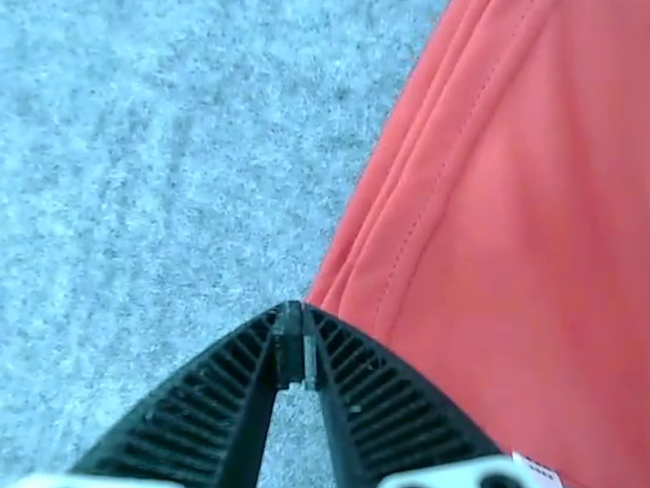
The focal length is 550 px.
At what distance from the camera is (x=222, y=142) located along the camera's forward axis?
15.1 cm

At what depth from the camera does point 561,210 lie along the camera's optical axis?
0.147m

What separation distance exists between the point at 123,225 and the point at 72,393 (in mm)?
52

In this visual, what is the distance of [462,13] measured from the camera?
0.472ft

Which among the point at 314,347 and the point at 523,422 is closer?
the point at 314,347

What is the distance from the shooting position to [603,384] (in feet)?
0.505

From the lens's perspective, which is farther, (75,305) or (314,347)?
(75,305)

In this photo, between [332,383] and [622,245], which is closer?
[332,383]

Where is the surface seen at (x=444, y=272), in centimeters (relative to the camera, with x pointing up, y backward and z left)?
(-0.8, -15.1, -3.3)

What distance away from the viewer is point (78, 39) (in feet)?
0.475

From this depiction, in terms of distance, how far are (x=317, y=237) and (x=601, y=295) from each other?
0.079 metres

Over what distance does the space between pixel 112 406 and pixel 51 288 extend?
39 millimetres

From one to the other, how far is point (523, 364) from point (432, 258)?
0.039m

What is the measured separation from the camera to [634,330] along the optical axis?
0.151 metres

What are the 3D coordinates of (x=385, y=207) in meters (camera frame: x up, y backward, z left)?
(0.010, -0.147, -0.016)

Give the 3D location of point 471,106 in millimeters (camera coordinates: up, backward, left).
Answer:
(36, -144, -39)

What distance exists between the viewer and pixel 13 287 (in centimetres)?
15.6

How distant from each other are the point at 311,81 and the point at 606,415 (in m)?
0.124

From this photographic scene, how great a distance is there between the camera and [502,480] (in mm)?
77

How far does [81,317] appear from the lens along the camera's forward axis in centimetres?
15.8

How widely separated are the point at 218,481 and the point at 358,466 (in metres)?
0.021
